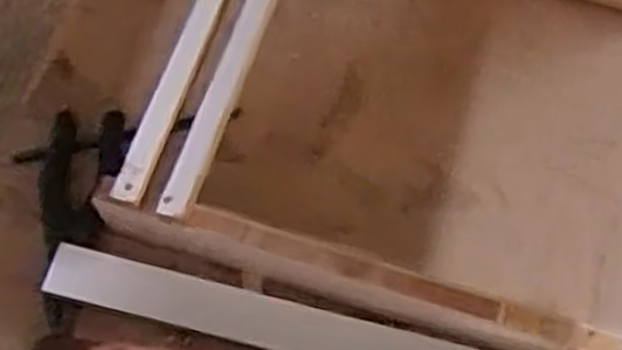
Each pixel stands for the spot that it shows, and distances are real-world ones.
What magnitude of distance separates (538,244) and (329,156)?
0.510 ft

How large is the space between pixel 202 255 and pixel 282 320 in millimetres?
79

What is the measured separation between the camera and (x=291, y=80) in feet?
2.162

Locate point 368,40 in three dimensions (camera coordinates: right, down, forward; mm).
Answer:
(44, -102, 671)

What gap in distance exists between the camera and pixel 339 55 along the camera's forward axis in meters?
0.666

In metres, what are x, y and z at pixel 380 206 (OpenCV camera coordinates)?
(0.048, 0.021, 0.617)

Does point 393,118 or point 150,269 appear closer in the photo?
point 150,269

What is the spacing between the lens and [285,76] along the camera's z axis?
2.163 feet

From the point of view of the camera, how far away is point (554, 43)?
65.7 centimetres

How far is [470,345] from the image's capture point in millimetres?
560

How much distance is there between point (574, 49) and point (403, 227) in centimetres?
18.9

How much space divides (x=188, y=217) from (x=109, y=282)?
0.065 m

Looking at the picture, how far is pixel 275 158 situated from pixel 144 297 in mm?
133

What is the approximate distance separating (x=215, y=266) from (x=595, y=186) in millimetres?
263

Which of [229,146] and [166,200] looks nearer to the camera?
[166,200]

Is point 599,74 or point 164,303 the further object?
point 599,74

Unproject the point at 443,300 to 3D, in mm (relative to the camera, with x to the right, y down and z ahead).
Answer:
(79, 73, 533)

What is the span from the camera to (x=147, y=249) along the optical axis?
0.611 metres

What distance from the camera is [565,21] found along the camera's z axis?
0.664m

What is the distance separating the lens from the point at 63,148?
2.050 ft

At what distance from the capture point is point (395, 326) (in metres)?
0.567
